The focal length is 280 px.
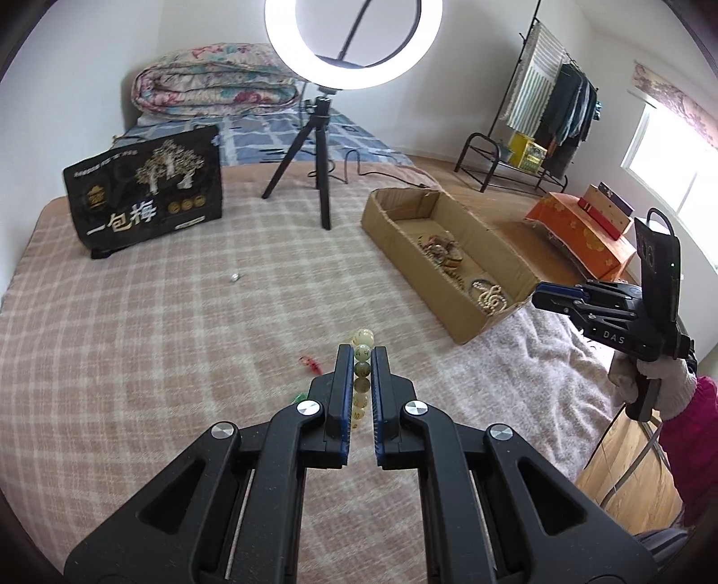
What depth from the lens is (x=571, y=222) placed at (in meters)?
1.292

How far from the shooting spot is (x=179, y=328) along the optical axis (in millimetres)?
241

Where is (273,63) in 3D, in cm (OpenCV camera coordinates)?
(-33.0, -83.5, 76.8)

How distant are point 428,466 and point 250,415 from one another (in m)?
0.202

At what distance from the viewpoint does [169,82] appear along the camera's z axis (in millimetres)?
631

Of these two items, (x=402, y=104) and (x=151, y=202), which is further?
(x=402, y=104)

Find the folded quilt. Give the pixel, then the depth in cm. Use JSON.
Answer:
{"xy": [216, 86], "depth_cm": 76.0}

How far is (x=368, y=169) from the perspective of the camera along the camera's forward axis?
25.04 inches

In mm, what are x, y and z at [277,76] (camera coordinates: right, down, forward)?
(-329, -821, 839)

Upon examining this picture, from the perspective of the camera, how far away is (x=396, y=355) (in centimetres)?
28.7

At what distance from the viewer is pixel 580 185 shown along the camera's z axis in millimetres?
2189

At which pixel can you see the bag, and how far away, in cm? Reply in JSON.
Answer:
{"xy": [148, 198], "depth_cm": 28.1}

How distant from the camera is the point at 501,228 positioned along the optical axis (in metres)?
1.424

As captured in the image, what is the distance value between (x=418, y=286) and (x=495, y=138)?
7.465 feet

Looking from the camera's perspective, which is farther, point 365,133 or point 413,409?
point 365,133

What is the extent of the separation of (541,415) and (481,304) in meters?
0.178

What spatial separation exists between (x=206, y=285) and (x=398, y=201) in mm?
328

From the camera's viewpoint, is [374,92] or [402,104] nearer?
[374,92]

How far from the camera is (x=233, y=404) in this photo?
0.207 m
